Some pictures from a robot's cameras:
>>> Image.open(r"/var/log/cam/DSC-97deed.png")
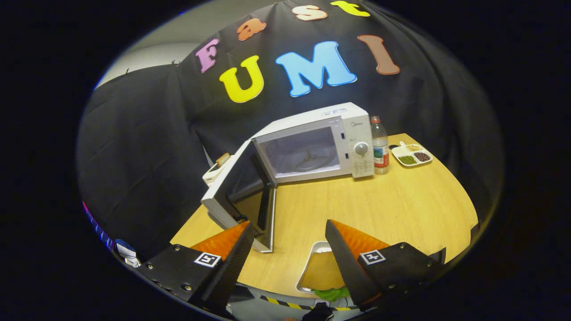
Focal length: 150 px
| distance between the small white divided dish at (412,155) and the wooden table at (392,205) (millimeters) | 293 |
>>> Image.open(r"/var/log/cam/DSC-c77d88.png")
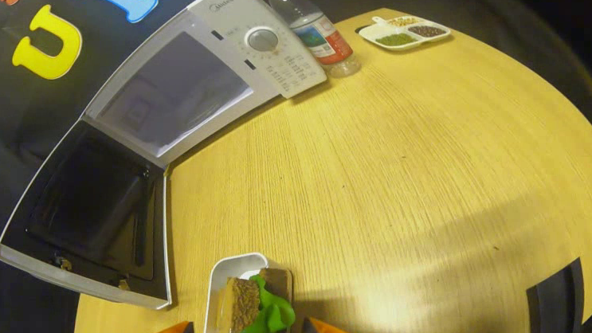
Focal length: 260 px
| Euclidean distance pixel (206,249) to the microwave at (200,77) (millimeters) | 302 |
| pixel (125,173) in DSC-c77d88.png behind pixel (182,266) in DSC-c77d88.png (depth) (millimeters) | 53 |
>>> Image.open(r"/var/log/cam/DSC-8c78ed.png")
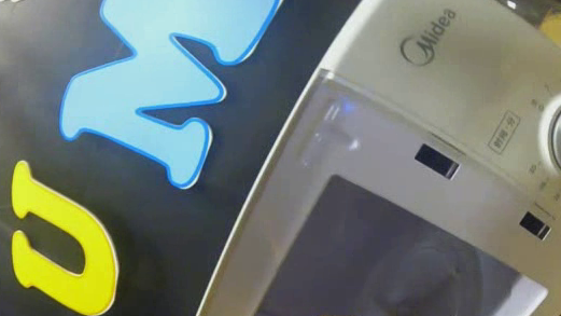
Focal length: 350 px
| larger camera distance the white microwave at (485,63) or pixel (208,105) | pixel (208,105) |
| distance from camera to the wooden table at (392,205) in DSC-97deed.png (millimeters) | 310 |
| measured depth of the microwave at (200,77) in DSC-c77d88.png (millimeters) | 376 |
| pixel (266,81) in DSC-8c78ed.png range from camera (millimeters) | 479 |
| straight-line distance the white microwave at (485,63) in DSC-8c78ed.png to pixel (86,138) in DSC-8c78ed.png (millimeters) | 575 |
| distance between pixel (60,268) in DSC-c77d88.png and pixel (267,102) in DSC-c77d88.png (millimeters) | 407 |
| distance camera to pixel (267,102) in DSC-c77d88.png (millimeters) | 438 |
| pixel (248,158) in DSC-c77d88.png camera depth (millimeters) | 380 |
